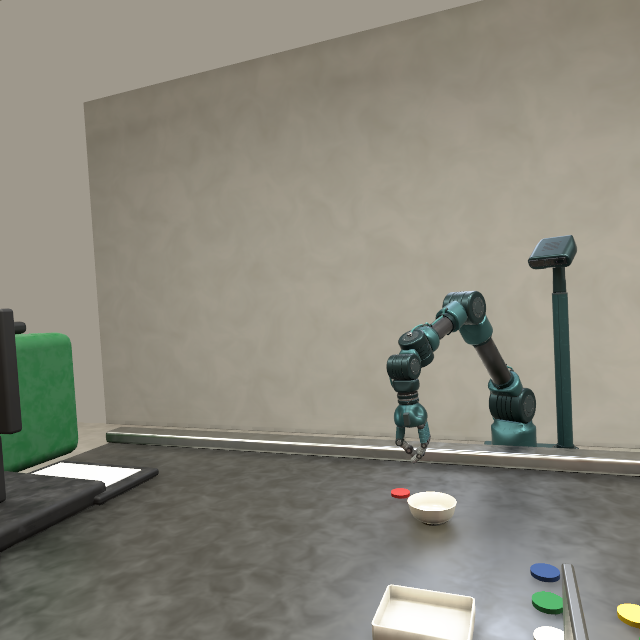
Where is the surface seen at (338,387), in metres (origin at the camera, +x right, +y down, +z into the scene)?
(0.191, 0.696, 5.217)

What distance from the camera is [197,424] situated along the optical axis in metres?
5.874

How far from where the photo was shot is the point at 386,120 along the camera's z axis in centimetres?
488.7

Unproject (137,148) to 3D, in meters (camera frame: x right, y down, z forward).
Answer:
(-2.154, -2.024, 5.969)

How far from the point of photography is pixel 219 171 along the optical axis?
558.5 cm

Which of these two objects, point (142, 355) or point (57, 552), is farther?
point (142, 355)

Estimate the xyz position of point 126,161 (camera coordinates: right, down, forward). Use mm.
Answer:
(-2310, -1892, 6037)

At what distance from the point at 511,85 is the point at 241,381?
12.932 ft

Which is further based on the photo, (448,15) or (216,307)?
(216,307)

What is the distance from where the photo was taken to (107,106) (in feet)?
19.995

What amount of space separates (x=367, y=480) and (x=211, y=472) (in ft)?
1.719

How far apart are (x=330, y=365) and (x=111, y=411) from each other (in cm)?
300.8

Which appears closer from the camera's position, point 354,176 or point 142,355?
point 354,176

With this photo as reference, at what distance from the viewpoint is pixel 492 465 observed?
5.110 ft

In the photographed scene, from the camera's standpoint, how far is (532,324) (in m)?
4.515

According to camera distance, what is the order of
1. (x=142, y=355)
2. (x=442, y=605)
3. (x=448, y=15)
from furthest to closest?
(x=142, y=355)
(x=448, y=15)
(x=442, y=605)

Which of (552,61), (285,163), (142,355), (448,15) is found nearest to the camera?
(552,61)

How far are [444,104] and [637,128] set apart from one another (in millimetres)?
1604

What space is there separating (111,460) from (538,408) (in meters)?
3.826

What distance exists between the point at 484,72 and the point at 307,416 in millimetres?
3716

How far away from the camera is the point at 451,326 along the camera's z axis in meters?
1.537

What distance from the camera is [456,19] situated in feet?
15.113

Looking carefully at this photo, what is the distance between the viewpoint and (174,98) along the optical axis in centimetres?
574.5
